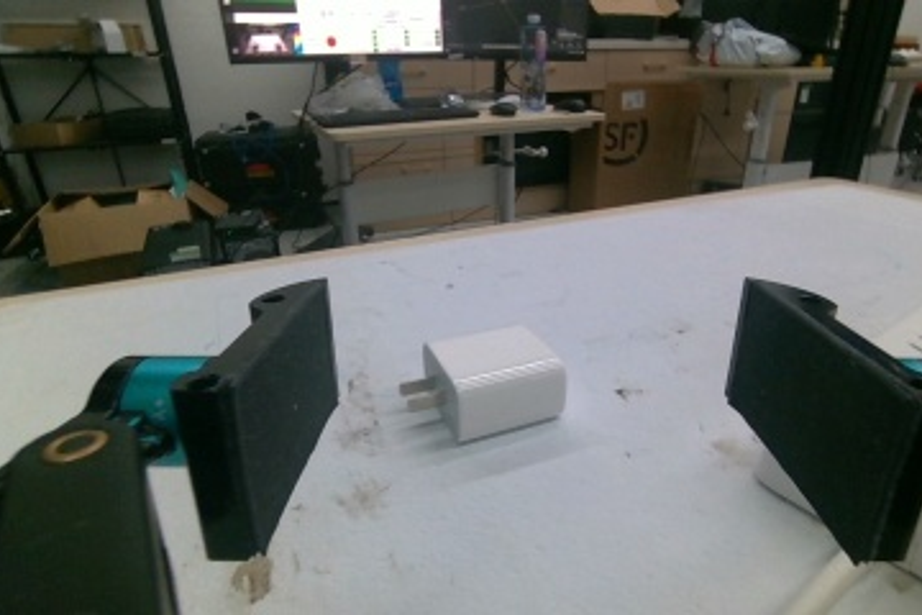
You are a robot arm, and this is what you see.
Euclidean the monitor located at (277, 32)–the white plug adapter located at (493, 383) (cm): 157.8
the white plug adapter located at (493, 383) measured width (cm): 4.3
object length the white plug adapter located at (493, 383) (cm): 6.8
camera depth of the white plug adapter located at (493, 383) (cm): 22.1
